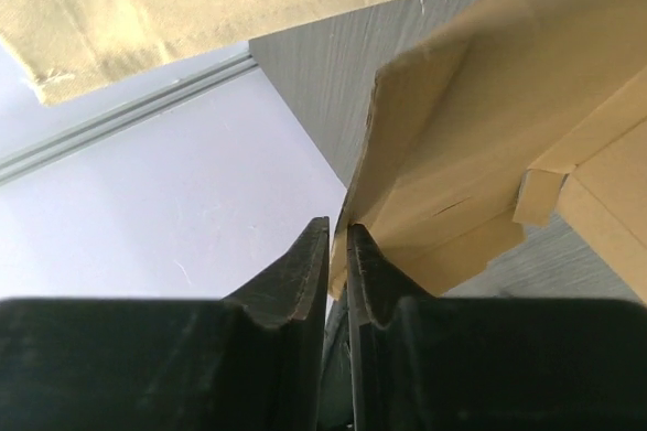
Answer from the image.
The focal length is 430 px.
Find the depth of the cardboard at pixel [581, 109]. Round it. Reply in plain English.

I'd say 21 centimetres.

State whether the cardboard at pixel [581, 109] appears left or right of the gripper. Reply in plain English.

Looks like right.

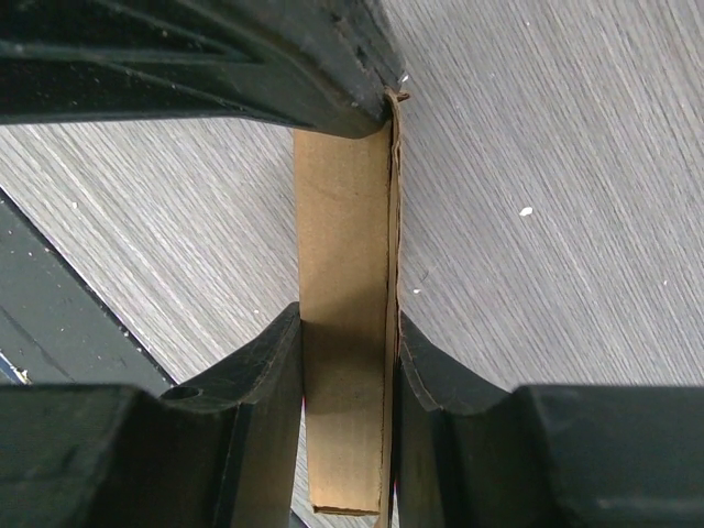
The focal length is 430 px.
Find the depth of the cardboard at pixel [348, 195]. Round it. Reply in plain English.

I'd say 11 centimetres.

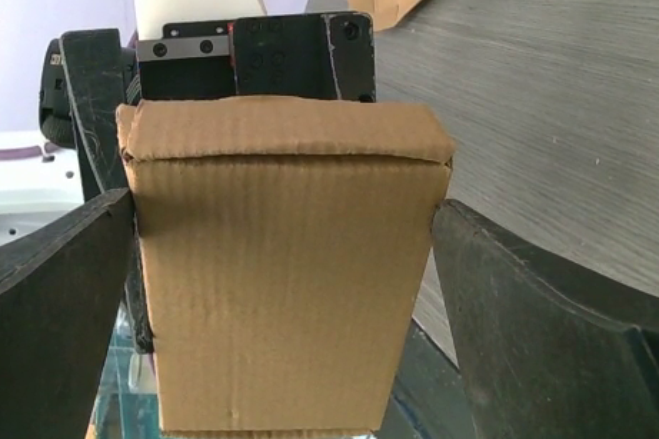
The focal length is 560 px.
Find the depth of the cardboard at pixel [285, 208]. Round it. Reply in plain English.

I'd say 14 centimetres.

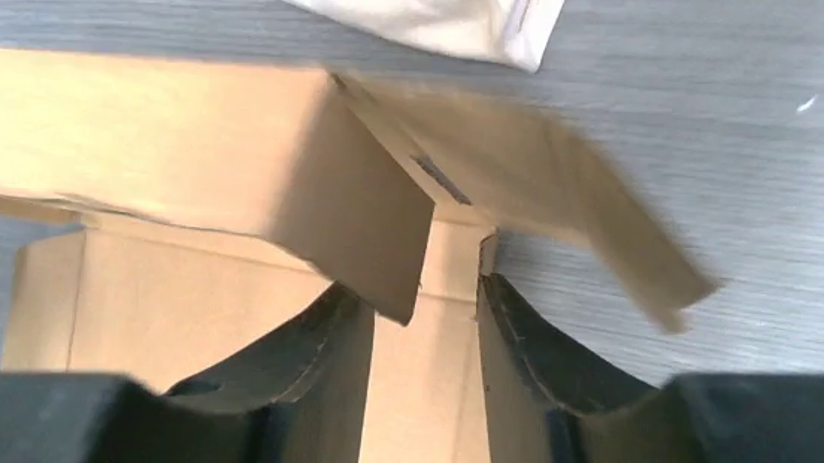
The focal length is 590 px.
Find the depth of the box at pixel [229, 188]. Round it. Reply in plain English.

I'd say 9 centimetres.

